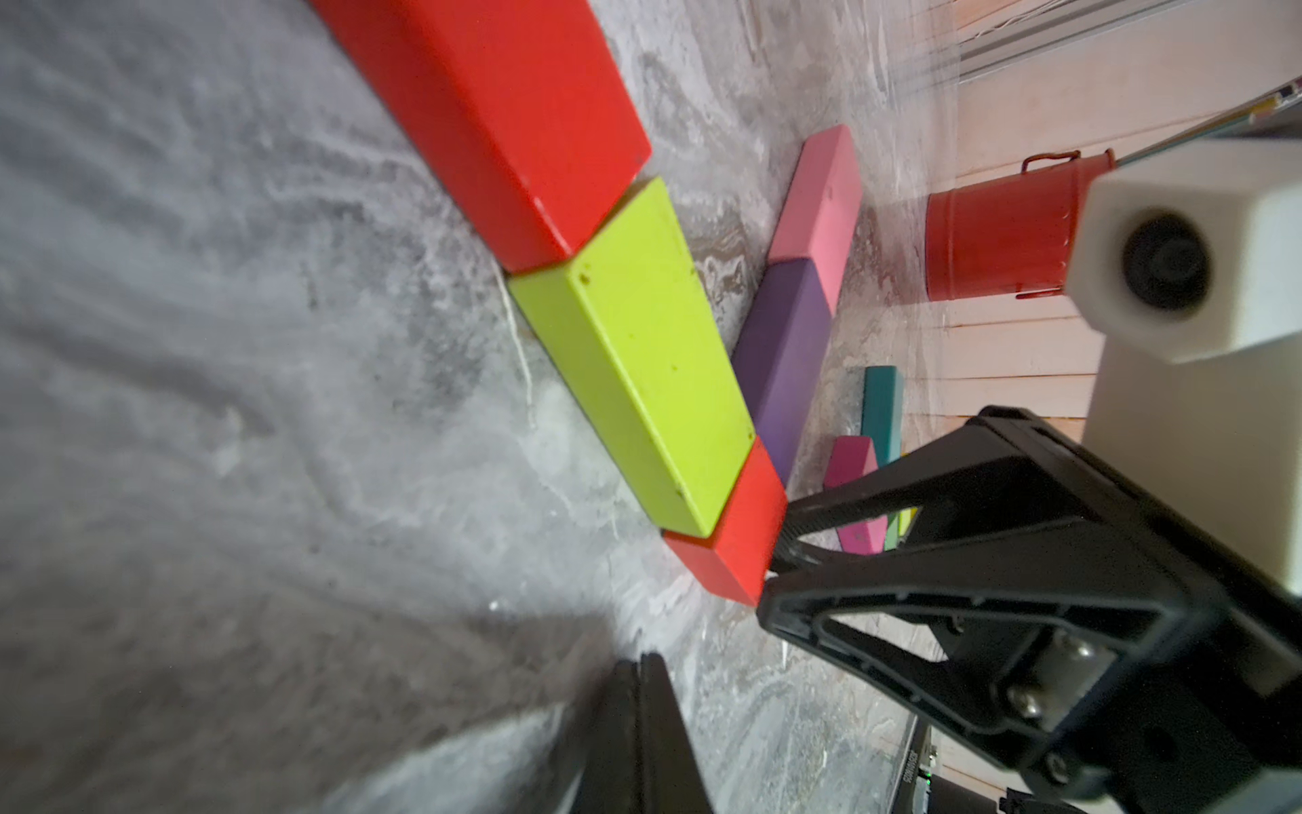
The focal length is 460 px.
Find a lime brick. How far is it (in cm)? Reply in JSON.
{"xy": [617, 309], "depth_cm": 7.0}
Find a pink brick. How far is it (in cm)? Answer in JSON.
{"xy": [820, 210], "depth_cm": 14.4}
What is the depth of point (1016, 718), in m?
0.11
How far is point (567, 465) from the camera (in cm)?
8.3
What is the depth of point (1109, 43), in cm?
52.9
